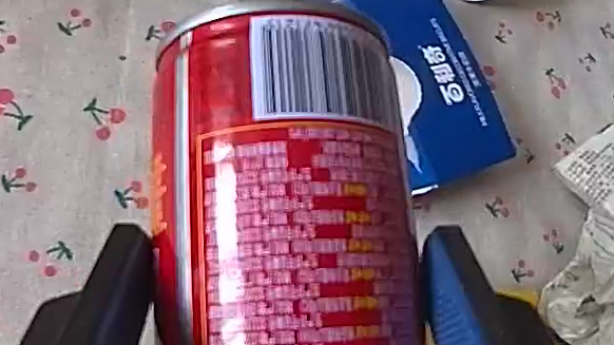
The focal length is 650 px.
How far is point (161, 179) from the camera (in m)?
0.111
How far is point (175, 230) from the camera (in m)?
0.105
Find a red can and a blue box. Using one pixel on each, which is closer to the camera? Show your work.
Red can: at (290, 322), depth ≈ 9.4 cm
Blue box: at (455, 127), depth ≈ 26.1 cm
Depths: 9.4 < 26.1
Closer: red can
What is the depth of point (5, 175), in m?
0.209
